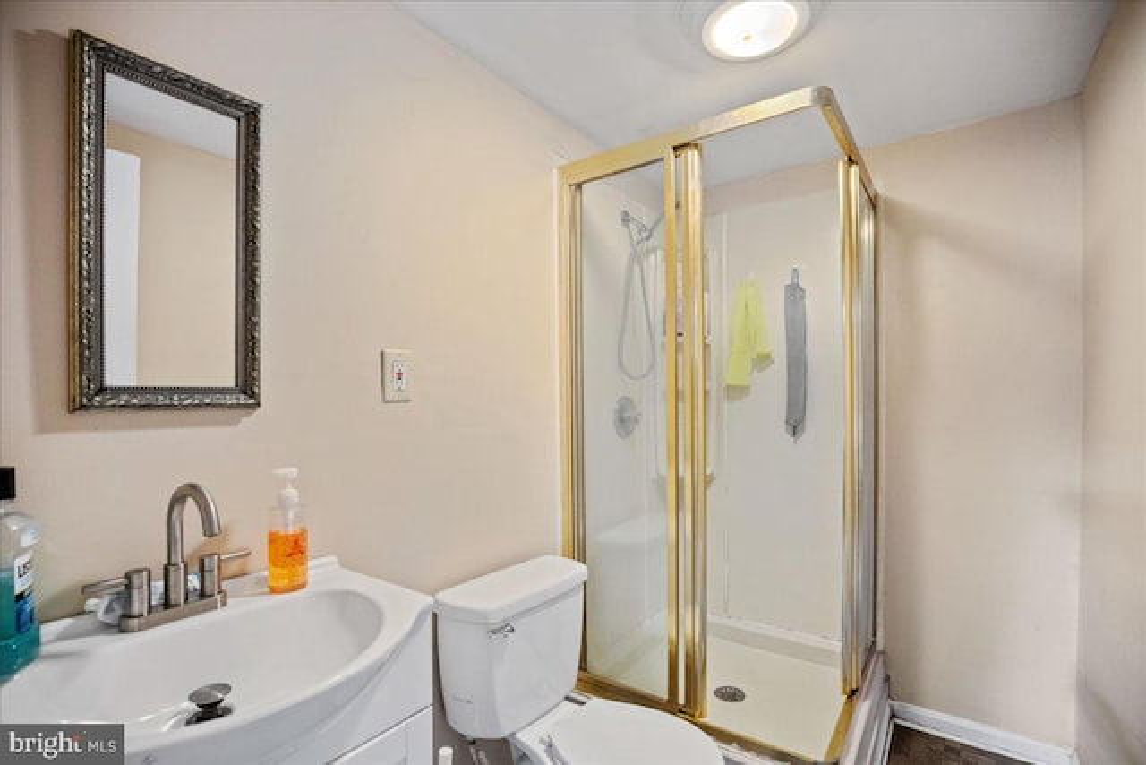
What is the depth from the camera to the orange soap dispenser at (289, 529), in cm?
107.1
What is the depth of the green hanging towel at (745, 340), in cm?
199.3
